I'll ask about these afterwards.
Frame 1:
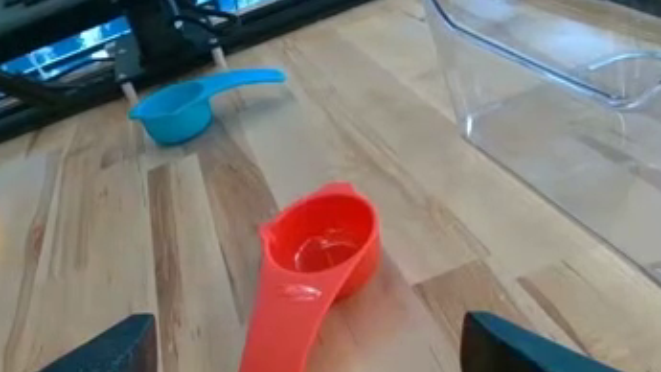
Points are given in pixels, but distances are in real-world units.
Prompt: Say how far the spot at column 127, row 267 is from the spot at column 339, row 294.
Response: 0.159 m.

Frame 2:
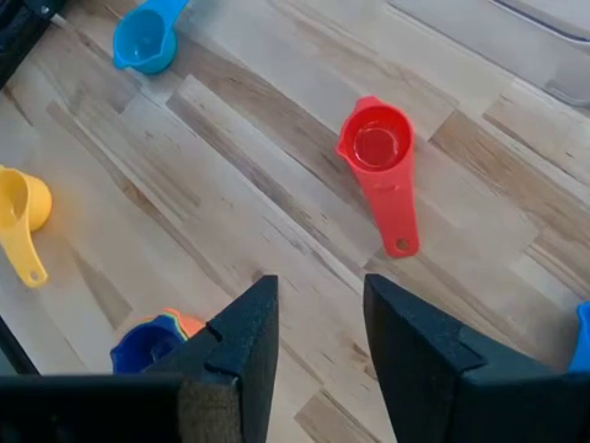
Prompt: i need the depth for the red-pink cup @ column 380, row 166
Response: 0.353 m.

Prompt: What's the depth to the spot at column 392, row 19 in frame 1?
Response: 0.658 m.

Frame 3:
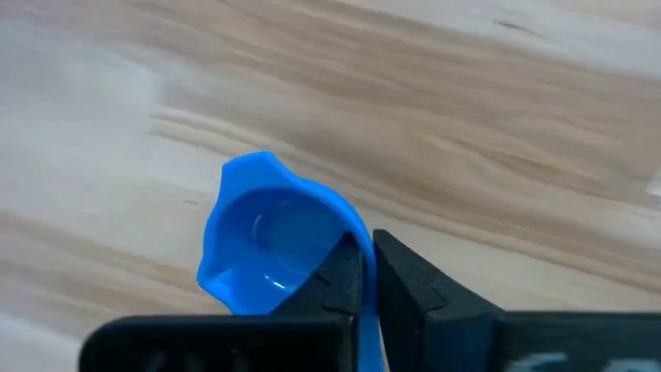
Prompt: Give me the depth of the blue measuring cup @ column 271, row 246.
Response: 0.120 m.

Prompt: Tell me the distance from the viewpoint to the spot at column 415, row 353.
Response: 0.063 m.

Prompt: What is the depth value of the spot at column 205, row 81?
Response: 0.117 m.

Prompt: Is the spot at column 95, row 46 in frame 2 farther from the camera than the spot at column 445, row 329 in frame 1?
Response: Yes.

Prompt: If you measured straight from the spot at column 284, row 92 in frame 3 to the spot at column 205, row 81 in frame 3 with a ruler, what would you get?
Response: 0.029 m.

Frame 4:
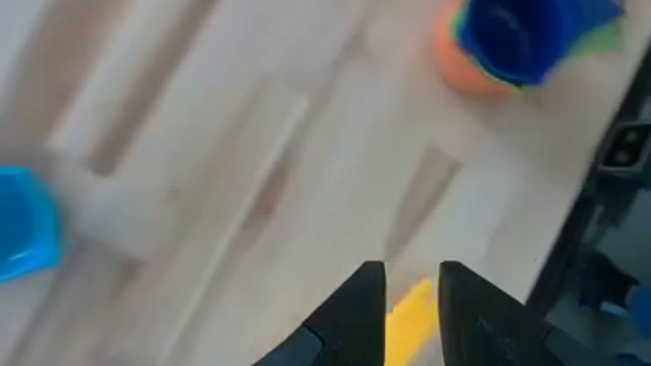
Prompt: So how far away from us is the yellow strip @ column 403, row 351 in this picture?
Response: 0.340 m.

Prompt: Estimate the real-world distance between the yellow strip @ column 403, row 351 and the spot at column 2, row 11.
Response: 0.338 m.

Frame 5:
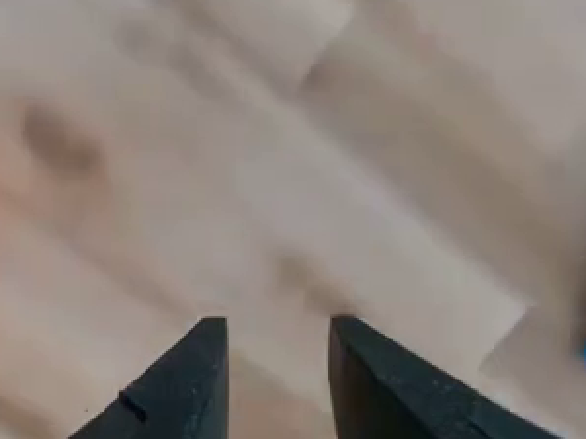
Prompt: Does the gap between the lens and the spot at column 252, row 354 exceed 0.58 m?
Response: No.

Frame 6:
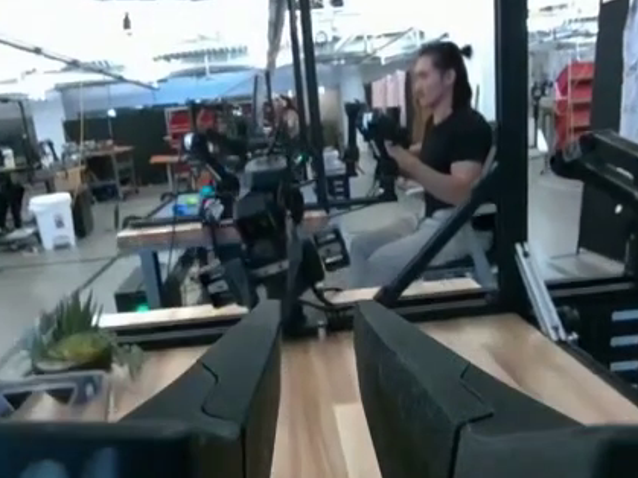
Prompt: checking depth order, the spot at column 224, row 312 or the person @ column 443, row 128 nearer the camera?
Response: The spot at column 224, row 312.

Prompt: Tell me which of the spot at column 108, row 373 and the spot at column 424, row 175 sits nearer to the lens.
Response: The spot at column 108, row 373.

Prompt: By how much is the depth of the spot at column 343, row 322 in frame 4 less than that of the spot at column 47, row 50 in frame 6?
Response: 4.598 m.

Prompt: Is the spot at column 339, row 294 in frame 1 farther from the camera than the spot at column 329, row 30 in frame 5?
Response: Yes.

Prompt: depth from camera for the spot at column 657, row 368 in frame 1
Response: 0.244 m.

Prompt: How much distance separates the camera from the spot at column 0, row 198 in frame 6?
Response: 4.935 m.

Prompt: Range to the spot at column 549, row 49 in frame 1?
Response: 0.508 m.

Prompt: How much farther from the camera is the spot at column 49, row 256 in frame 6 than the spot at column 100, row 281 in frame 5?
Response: 4.518 m.

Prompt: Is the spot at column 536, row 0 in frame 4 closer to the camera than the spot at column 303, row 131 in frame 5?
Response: No.

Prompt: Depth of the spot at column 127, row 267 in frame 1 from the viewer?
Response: 0.391 m.

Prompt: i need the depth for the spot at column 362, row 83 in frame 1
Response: 0.546 m.

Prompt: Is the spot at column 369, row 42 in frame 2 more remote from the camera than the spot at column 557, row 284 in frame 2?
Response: Yes.

